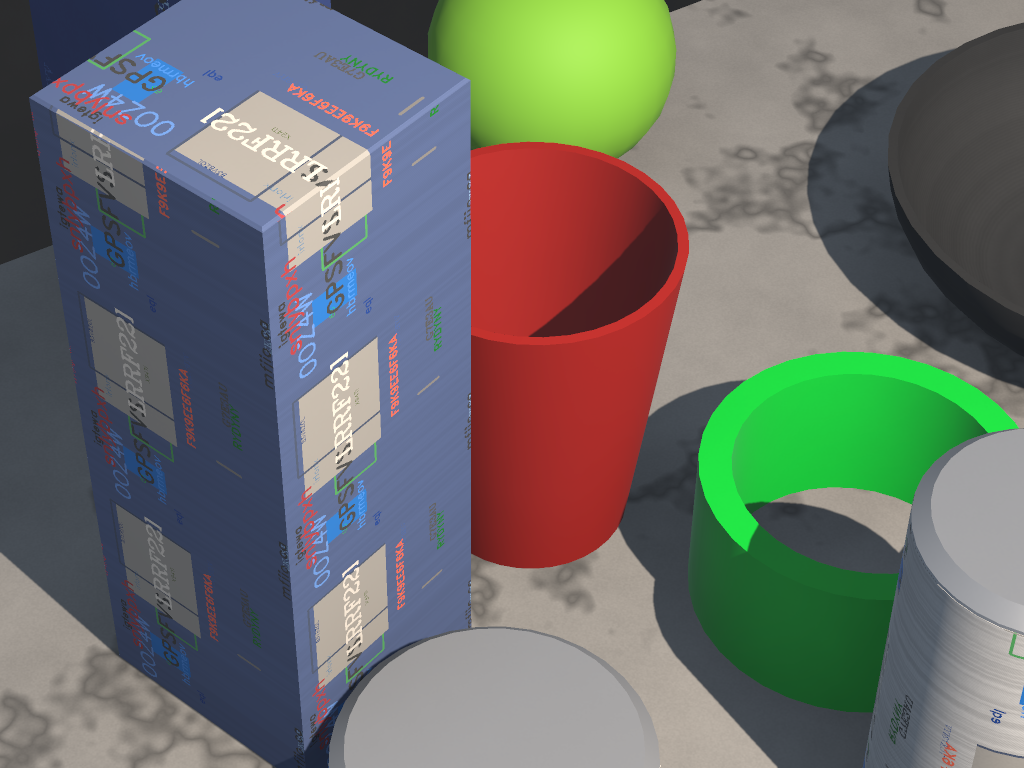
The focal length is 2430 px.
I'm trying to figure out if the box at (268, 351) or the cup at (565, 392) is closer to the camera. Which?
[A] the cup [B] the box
[B] the box
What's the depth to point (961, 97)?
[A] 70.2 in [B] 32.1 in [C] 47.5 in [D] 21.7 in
[B] 32.1 in
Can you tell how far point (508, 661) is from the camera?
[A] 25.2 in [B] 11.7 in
[A] 25.2 in
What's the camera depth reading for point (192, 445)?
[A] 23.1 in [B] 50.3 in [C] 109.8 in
[A] 23.1 in
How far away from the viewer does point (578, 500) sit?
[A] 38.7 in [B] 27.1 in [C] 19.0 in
[B] 27.1 in
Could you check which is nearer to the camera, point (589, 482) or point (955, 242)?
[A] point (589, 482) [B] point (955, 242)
[A] point (589, 482)
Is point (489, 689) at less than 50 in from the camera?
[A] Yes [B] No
[A] Yes
